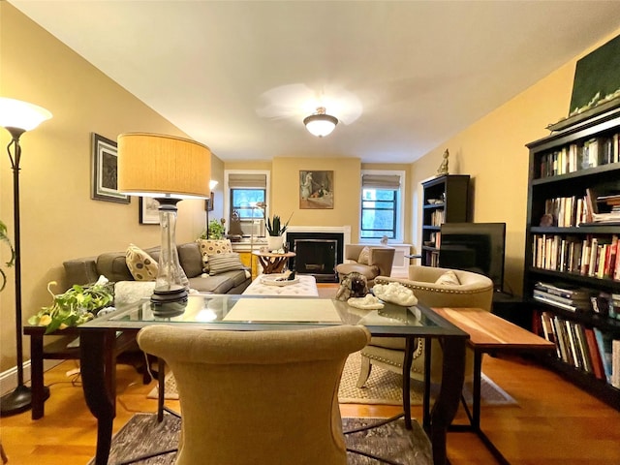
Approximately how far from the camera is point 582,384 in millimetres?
1930

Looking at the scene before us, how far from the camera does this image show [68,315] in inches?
62.6

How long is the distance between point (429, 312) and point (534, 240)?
1776 millimetres

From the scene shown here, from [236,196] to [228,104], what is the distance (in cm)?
301

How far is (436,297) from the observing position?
1.66 m

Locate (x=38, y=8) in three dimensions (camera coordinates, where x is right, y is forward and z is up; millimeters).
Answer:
(-1733, 1808, 1430)

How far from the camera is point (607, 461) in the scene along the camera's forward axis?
4.56ft

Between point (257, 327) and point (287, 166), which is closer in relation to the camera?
point (257, 327)

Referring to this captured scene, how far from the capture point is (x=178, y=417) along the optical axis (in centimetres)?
161

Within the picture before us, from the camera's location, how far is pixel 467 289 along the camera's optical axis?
1.64 m

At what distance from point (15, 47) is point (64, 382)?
2240mm

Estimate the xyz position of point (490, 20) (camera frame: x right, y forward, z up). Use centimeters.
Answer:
(116, 182, 136)

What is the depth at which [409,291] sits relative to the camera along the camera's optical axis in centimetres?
138

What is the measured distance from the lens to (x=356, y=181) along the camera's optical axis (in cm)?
558

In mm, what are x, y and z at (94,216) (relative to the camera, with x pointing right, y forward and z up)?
(-1936, 2547, 144)

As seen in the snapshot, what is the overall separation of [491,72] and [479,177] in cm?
141

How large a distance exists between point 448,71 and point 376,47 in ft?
2.45

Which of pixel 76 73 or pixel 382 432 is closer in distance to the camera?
pixel 382 432

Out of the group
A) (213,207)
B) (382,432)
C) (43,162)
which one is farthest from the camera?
(213,207)

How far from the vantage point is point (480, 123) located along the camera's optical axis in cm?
349

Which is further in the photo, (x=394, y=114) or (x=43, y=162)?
(x=394, y=114)

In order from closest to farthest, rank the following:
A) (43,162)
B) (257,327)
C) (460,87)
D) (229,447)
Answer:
(229,447), (257,327), (43,162), (460,87)

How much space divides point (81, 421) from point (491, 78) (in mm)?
3910
